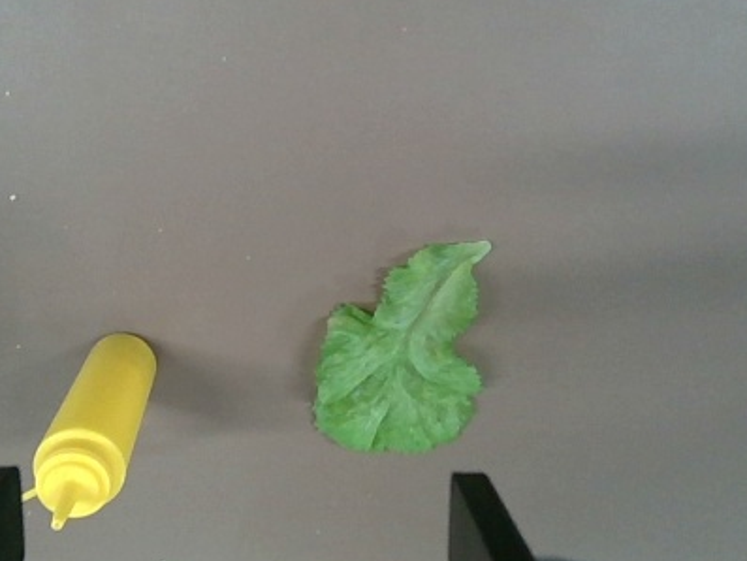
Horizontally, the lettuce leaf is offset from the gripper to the right.
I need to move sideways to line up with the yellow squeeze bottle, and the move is 8.9 centimetres left.
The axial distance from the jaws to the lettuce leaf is 32.6 centimetres.
